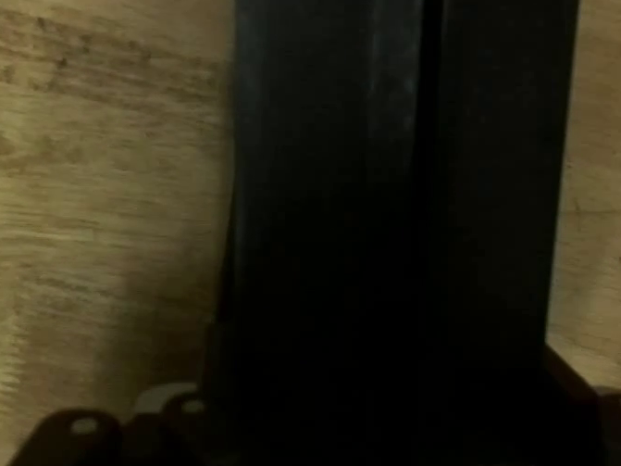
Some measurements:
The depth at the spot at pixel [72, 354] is 20.1 cm.
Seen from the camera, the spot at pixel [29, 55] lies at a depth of 18.5 cm.
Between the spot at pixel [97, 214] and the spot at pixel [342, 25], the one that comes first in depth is the spot at pixel [342, 25].
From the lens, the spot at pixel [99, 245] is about 19.7 cm away.
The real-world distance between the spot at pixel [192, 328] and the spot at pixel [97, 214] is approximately 4.5 cm.
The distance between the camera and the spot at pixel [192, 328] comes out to 20.7 cm.
